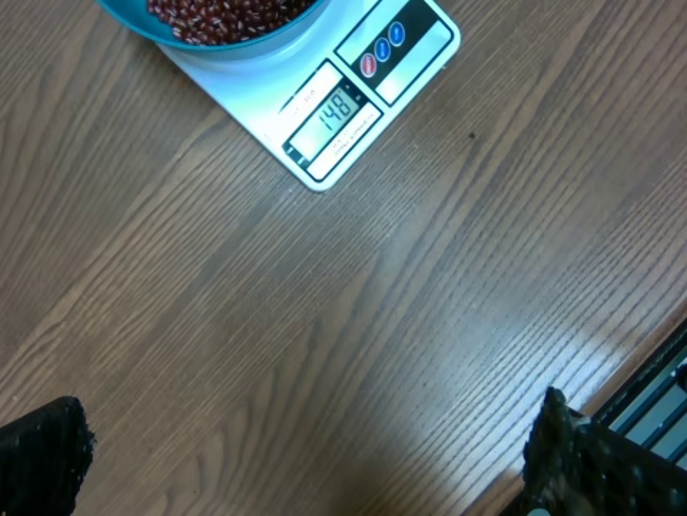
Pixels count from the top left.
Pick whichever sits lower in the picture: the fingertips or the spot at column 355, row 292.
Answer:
The fingertips.
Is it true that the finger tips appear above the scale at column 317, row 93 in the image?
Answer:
No.
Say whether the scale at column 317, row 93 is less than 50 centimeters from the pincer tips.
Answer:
Yes.
